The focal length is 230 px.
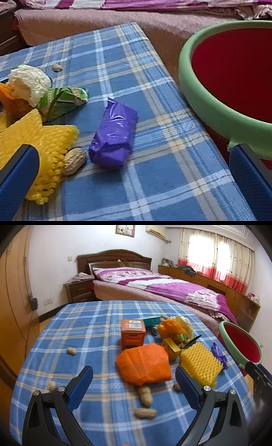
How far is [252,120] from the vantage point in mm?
176

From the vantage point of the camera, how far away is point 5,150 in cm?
18.7

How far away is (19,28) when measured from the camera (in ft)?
5.20

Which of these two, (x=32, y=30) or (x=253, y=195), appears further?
(x=32, y=30)

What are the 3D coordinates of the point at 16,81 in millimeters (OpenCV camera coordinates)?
(-134, -30, 235)

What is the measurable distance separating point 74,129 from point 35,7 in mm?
1625

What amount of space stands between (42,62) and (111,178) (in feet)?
1.01

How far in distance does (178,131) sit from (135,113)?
4.9cm

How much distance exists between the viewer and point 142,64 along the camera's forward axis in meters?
0.33

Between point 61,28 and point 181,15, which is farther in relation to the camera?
point 61,28

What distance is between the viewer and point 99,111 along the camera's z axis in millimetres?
264

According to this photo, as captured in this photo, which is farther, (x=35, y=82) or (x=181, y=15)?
(x=181, y=15)

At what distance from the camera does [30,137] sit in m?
0.19

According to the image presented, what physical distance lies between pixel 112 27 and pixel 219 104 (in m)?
0.36

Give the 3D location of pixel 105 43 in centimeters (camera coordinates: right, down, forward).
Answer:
(-5.7, -12.5, 42.1)

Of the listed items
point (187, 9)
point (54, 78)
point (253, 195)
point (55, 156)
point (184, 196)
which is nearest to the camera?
point (253, 195)

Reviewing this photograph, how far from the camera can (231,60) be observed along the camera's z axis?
34.2 cm

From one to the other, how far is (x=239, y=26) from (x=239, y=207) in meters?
0.28

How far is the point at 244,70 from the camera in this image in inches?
13.97

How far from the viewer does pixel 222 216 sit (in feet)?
0.48

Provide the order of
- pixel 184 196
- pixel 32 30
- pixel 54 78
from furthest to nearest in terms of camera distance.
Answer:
1. pixel 32 30
2. pixel 54 78
3. pixel 184 196

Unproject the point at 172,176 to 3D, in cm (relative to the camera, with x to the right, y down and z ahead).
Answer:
(2.9, 5.5, 18.2)

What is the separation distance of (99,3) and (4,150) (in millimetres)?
1023
